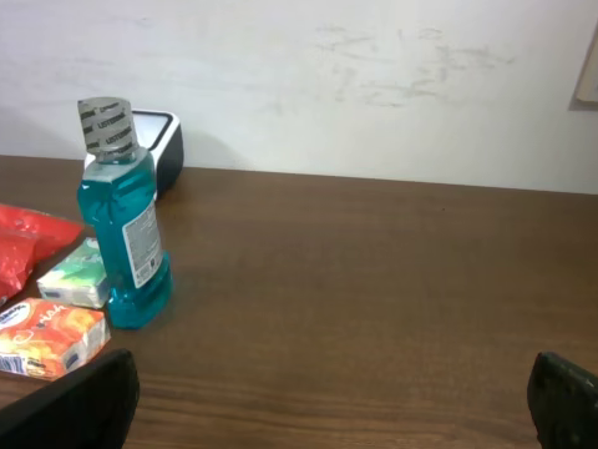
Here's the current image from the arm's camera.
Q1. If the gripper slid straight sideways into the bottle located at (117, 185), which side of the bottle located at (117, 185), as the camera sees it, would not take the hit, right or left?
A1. Left

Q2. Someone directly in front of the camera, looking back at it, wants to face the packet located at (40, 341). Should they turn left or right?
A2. Right

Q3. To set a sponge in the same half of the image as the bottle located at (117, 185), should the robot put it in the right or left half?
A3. Left

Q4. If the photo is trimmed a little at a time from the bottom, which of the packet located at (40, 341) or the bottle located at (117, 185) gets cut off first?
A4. The packet

